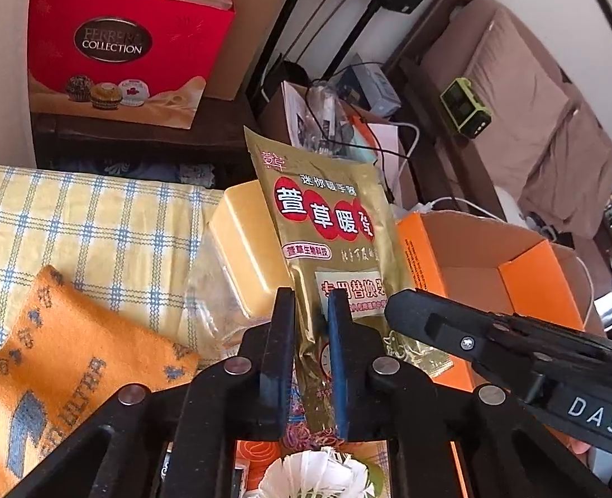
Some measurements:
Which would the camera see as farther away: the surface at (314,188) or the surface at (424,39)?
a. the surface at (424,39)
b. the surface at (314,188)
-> a
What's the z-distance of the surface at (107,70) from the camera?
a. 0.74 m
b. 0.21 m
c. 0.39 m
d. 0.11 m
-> c
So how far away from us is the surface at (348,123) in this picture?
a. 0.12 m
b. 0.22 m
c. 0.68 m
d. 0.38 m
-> c
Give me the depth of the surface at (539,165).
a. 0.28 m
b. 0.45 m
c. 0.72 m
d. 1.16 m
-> d
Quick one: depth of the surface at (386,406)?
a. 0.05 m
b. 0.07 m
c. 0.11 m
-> b
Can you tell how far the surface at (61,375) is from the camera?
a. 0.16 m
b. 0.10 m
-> a
